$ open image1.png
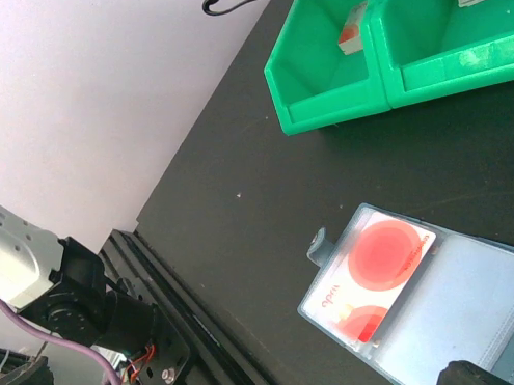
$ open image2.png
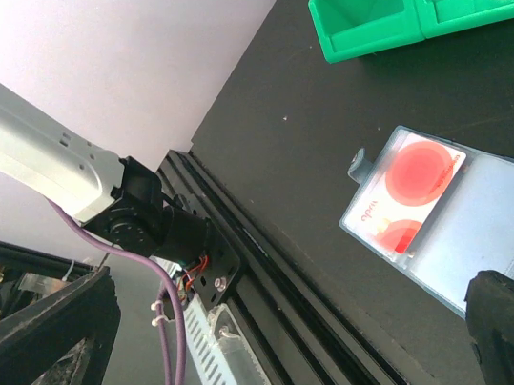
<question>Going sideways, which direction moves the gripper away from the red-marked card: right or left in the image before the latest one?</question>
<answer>left</answer>
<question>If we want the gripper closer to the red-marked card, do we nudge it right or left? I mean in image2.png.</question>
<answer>right</answer>
